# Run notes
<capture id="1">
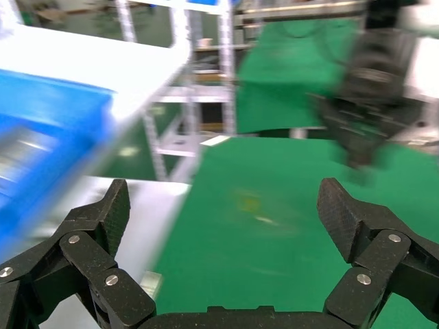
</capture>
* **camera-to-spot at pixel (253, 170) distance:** 785 mm
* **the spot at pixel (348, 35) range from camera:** 1794 mm
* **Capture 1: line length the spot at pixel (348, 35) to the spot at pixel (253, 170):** 1434 mm
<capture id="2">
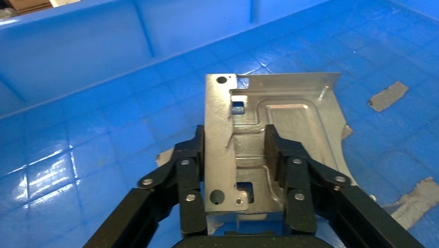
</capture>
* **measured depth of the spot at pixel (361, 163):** 176 mm
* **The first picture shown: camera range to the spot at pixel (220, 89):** 1608 mm
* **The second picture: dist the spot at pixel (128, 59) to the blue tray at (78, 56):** 45 mm
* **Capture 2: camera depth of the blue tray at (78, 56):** 203 mm
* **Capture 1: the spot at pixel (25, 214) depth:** 305 mm
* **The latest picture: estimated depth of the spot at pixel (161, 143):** 189 mm
